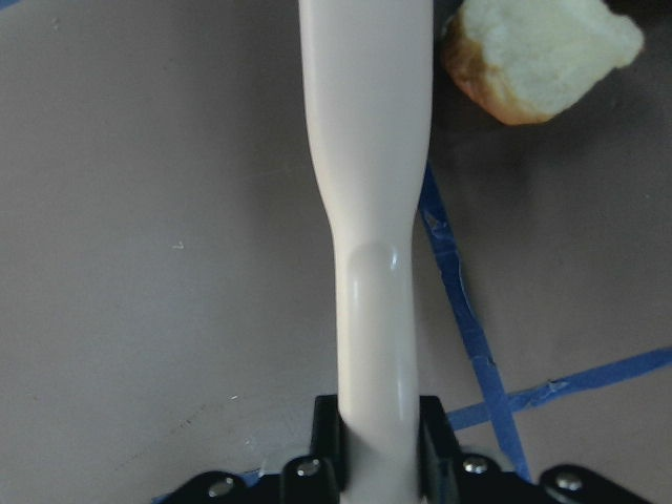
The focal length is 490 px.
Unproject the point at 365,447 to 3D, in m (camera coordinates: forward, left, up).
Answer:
(0.138, -0.008, -0.055)

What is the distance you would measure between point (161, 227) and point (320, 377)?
0.099m

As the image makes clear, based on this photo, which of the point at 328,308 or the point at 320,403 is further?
the point at 328,308

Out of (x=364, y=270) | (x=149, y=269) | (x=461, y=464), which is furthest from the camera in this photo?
(x=149, y=269)

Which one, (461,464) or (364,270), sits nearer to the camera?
(461,464)

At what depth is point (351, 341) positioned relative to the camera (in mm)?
143

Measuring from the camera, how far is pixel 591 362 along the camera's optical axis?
0.710 ft

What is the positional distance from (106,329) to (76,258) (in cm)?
3.5

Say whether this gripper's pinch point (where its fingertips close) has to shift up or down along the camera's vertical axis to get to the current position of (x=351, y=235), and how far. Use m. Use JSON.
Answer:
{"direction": "up", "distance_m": 0.063}

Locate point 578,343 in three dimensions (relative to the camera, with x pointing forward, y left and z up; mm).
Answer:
(215, -106, -40)

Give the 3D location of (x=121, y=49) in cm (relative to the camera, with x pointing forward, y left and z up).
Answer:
(20.0, 8.9, 8.4)

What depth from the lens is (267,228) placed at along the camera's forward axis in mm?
212

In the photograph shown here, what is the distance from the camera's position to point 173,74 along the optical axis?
20.1cm

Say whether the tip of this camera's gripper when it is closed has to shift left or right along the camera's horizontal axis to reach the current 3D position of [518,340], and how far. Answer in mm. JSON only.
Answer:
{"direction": "right", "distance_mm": 67}

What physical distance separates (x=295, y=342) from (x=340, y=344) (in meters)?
0.079

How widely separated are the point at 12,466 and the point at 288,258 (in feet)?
0.589

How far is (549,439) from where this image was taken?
225mm

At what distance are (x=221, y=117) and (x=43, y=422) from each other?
0.173 meters

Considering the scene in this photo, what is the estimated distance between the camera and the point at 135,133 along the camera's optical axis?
207 mm

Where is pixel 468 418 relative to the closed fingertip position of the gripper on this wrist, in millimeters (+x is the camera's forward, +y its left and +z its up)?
(65, -48, -19)

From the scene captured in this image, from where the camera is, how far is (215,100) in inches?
7.96

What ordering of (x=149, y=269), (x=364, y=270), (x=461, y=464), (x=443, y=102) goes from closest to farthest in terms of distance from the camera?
(x=461, y=464)
(x=364, y=270)
(x=443, y=102)
(x=149, y=269)

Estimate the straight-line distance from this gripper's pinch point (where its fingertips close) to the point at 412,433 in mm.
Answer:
22

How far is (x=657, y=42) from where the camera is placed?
0.621 ft

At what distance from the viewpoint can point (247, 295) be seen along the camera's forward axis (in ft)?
0.718

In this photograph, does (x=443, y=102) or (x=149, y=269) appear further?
(x=149, y=269)

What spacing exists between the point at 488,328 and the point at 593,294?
0.047m
